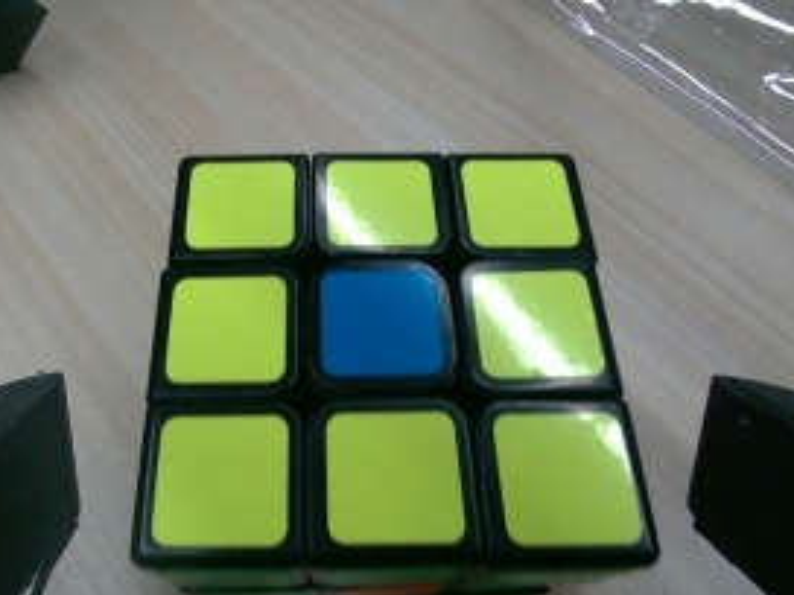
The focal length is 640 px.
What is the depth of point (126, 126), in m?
0.172
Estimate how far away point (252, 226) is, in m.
0.084
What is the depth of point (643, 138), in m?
0.164
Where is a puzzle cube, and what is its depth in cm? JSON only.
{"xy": [392, 374], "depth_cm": 7.4}
